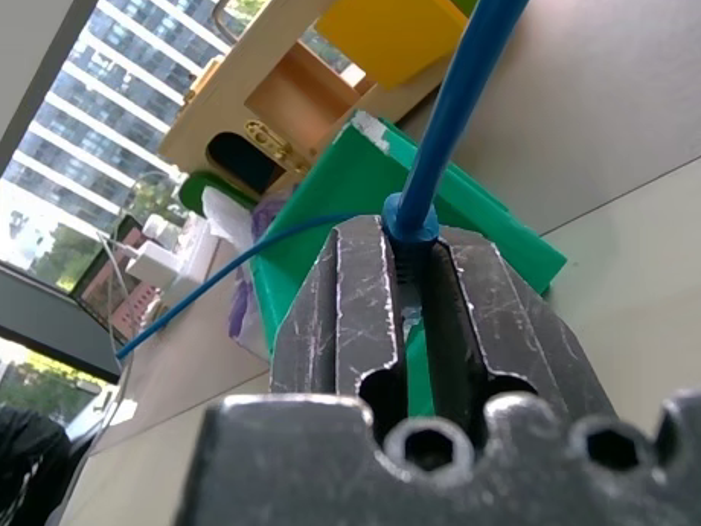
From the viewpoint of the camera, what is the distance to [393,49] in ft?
1.351

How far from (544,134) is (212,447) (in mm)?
286

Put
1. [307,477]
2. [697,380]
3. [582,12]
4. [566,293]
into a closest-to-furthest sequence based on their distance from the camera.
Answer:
[307,477] → [697,380] → [566,293] → [582,12]

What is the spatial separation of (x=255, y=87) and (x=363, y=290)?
1.323ft

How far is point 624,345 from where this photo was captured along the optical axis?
0.208 metres

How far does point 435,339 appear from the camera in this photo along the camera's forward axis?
81 millimetres

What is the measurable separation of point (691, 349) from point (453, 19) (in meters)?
0.272

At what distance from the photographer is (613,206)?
0.240m

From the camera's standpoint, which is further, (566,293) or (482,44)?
(566,293)

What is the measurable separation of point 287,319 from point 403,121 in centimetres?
41.5

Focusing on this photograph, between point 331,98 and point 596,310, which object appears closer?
point 596,310

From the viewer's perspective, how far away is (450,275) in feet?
0.259

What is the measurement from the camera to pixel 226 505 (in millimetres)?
45

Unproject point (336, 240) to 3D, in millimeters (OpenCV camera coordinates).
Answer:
(-2, -3, 87)

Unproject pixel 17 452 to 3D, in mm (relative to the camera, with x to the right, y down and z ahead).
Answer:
(-799, 453, 1462)

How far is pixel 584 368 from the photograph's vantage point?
6.6 centimetres

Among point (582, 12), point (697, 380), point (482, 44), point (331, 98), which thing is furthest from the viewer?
point (331, 98)

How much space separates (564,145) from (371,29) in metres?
0.180

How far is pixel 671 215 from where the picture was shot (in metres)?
0.216

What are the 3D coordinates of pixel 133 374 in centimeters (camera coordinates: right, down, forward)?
(-26.3, 13.4, 73.6)

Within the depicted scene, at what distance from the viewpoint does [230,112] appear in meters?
0.461

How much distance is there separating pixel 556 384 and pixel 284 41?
0.401 meters
